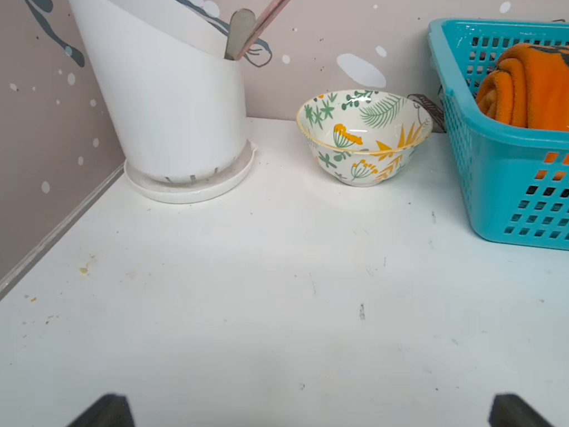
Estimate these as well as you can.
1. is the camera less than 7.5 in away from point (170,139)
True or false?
False.
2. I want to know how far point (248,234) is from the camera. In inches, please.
12.1 in.
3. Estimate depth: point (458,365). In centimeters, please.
21.1 cm.
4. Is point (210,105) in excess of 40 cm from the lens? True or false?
False.
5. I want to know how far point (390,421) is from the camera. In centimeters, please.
19.2 cm.
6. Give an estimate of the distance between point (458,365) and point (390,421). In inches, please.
2.1 in.
